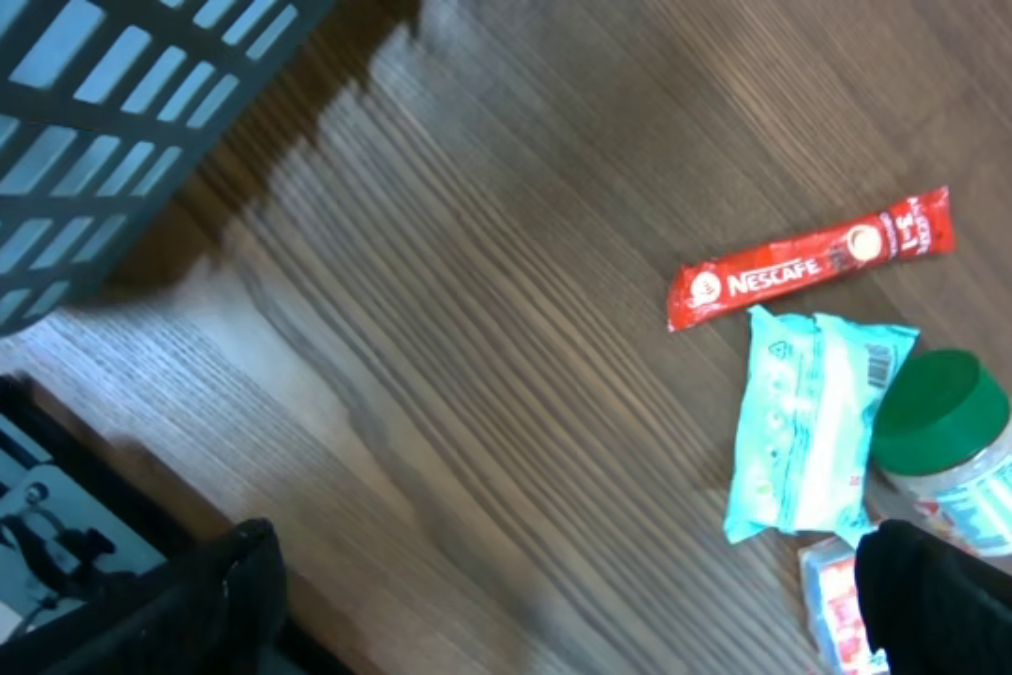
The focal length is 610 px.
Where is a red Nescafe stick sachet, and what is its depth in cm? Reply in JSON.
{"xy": [746, 278], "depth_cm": 30.6}
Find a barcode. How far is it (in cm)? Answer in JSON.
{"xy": [879, 353], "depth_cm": 29.4}
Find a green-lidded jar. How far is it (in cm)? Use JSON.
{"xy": [962, 456], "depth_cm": 26.9}
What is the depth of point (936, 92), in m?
0.313
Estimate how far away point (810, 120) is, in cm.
31.0
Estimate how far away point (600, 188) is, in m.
0.307
